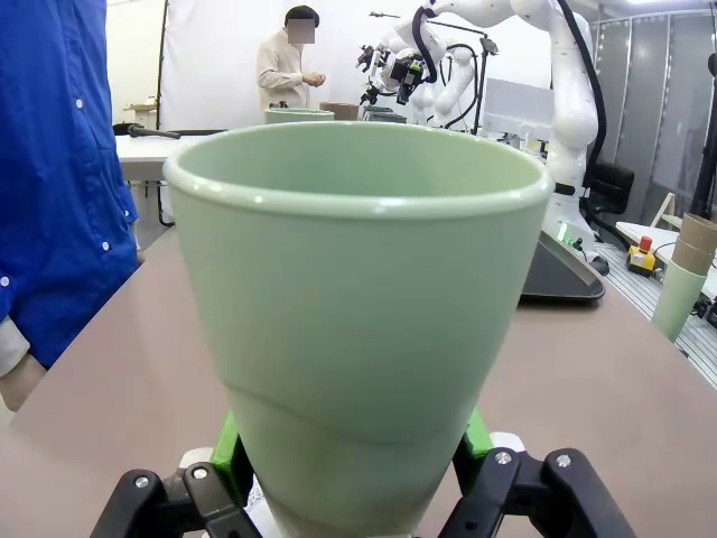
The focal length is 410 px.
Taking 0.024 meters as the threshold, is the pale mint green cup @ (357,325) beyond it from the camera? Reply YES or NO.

YES

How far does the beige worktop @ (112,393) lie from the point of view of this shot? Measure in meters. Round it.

0.24 meters.

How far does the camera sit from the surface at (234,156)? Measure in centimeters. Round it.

It's roughly 9 centimeters from the lens.

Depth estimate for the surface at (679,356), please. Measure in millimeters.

I'd say 327 millimeters.

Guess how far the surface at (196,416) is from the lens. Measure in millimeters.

Approximately 233 millimeters.

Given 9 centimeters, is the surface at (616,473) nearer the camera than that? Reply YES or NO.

NO

